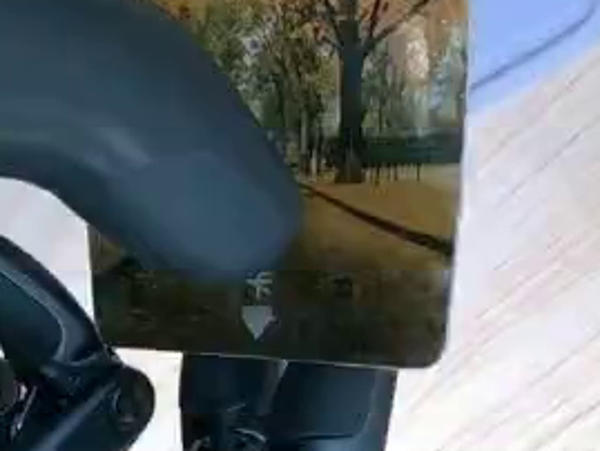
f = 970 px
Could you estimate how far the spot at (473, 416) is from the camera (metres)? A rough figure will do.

0.26 m.

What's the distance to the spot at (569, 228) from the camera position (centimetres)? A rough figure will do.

22 cm.

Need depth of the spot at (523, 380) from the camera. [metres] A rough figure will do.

0.25 m.

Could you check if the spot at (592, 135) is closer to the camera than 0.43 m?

Yes.

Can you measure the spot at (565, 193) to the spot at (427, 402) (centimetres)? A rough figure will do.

7 cm.

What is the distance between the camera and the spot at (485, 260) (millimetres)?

224 mm.

